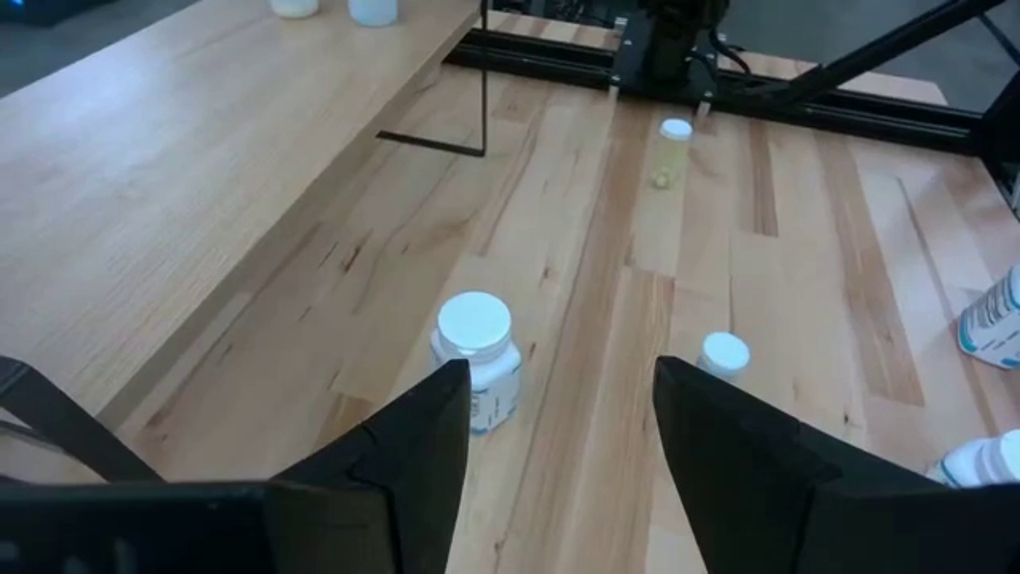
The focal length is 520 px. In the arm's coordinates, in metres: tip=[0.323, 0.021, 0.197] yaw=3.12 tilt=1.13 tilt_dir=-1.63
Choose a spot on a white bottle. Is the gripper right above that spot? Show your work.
White bottle: at (472, 337)
Spot straight below the gripper: below the image
Offset right in the image ≈ -0.024 m
Offset up in the image ≈ 0.108 m
Image right, in the arm's axes = (cos(yaw), sin(yaw)) = (cos(3.12), sin(3.12)) = (-1.000, 0.022)
Image up, in the arm's axes = (-sin(yaw), cos(yaw)) = (-0.022, -1.000)
Move = offset right * image right + offset up * image up = -0.024 * (-1.000, 0.022) + 0.108 * (-0.022, -1.000) = (0.022, -0.109) m
Goal = tip + move = (0.323, 0.021) + (0.022, -0.109) = (0.345, -0.088) m
Length of the move = sqrt(0.022^2 + (-0.109)^2) = 0.111 m
Lined up (within 0.02 m)? 0.111 >= 0.02, so no
